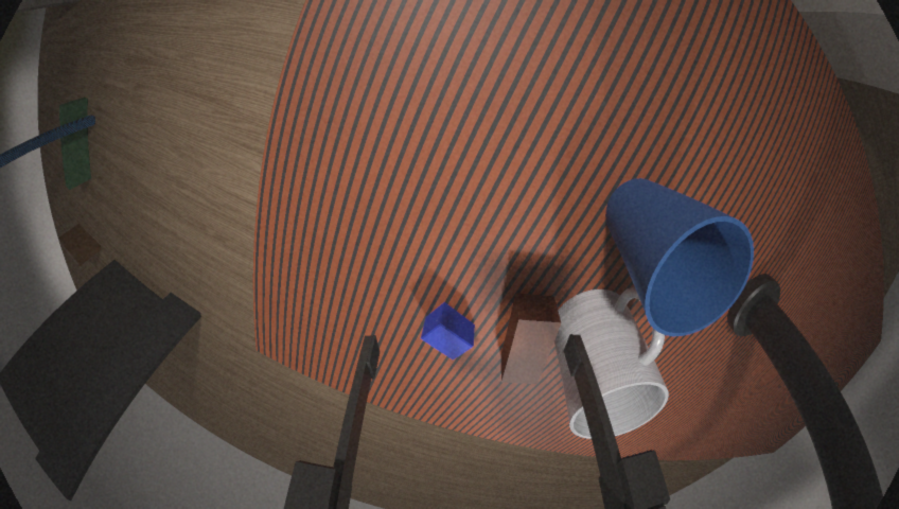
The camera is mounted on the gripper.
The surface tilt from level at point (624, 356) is 90 degrees.
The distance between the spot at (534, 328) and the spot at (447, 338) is 8cm.
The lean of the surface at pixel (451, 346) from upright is 90 degrees.
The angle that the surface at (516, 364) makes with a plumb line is 90 degrees.
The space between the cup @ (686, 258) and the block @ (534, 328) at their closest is 8cm.
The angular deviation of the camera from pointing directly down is 30 degrees.
